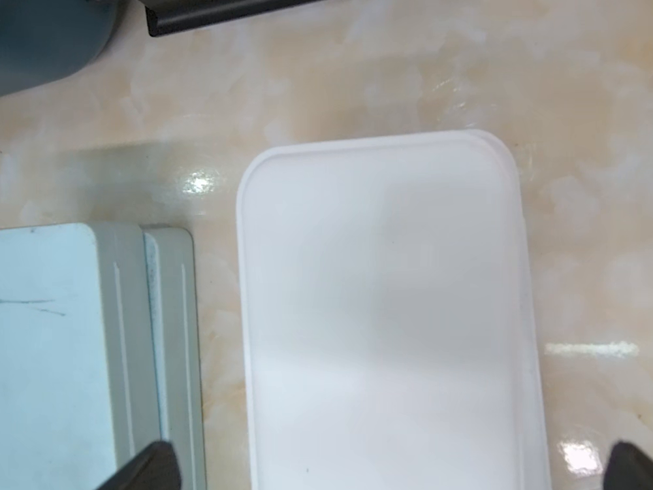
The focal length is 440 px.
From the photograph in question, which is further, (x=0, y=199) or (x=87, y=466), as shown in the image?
(x=0, y=199)

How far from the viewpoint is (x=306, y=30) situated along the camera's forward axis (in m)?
0.196

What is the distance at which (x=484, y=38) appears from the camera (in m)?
0.173

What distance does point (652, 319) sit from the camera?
0.535 feet

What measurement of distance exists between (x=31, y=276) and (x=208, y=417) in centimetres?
9.7

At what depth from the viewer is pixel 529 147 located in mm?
172

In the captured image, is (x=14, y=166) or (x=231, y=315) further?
(x=14, y=166)

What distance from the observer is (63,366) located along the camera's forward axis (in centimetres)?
19.4

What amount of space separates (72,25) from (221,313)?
12.9cm

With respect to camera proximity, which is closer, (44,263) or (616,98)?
(616,98)

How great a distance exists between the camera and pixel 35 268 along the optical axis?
193mm

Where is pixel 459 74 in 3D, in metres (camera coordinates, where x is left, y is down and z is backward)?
(-0.057, -0.068, -0.178)

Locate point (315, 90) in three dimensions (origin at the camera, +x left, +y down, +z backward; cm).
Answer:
(0.4, -6.5, -19.8)

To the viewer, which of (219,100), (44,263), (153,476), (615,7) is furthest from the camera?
(219,100)

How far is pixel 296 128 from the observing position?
0.664ft

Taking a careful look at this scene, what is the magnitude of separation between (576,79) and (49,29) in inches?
8.17

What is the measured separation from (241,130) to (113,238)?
0.223 feet

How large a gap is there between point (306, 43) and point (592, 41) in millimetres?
122

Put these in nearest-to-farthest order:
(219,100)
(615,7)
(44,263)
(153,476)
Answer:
(153,476)
(615,7)
(44,263)
(219,100)

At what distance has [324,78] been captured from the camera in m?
0.196

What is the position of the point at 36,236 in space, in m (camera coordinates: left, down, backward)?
(0.111, -0.004, -0.191)

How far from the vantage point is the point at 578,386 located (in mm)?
174

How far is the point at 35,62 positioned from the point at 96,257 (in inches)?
3.09
